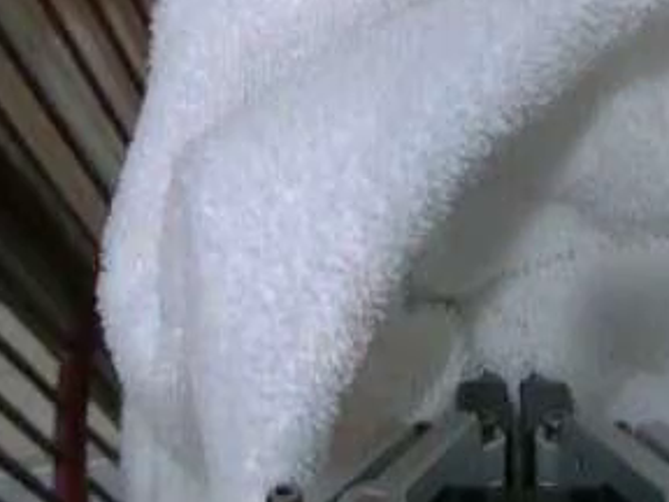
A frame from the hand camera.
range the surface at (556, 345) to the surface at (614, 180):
4 centimetres
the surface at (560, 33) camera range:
17 centimetres
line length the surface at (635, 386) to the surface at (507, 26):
8 centimetres
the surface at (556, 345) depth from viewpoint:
19 centimetres
